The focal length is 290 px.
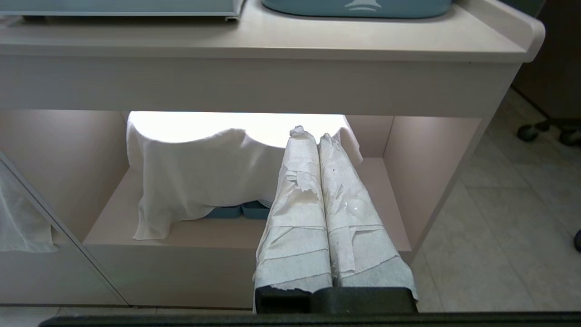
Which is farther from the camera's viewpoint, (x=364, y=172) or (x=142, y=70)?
(x=364, y=172)

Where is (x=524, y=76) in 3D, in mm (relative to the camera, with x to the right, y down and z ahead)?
(1588, -601, 2005)

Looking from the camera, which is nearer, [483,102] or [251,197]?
[483,102]

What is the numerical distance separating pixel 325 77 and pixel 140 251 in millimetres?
639

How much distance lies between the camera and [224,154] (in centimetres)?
65.0

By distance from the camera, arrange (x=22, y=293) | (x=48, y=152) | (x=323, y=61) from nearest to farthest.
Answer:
1. (x=323, y=61)
2. (x=48, y=152)
3. (x=22, y=293)

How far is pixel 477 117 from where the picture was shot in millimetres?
458

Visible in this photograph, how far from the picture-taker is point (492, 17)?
439 millimetres

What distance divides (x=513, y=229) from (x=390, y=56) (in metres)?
1.28

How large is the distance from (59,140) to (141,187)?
10.01 inches

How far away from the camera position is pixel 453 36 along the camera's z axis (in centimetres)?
41.7

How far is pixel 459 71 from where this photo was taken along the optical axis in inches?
15.82

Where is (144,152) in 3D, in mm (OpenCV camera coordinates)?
(-329, -26, 657)

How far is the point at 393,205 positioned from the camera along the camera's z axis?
82.6 cm

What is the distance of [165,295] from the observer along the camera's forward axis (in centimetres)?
90.9

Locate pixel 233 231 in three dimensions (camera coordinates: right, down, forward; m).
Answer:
(-0.150, 0.170, 0.751)

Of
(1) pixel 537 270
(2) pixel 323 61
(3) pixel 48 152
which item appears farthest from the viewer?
(1) pixel 537 270

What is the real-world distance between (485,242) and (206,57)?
132.2 cm

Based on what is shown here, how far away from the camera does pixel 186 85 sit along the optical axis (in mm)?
417

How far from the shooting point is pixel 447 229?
1253 mm

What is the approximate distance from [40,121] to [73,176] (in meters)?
0.15

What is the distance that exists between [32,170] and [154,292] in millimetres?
505

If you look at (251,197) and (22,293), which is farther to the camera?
(22,293)
